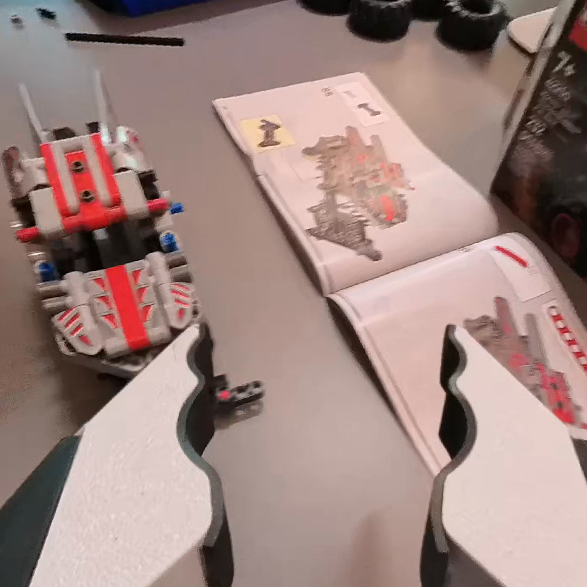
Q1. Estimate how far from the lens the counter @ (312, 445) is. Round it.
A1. Around 23 centimetres

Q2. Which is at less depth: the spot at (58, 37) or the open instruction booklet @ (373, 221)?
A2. The open instruction booklet @ (373, 221)

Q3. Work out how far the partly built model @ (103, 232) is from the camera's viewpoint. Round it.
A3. Around 21 centimetres

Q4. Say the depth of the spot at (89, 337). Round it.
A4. Around 18 centimetres

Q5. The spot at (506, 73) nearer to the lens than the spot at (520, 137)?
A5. No

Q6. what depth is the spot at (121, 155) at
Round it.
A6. Around 21 centimetres

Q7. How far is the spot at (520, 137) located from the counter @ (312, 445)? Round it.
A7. Around 23 centimetres

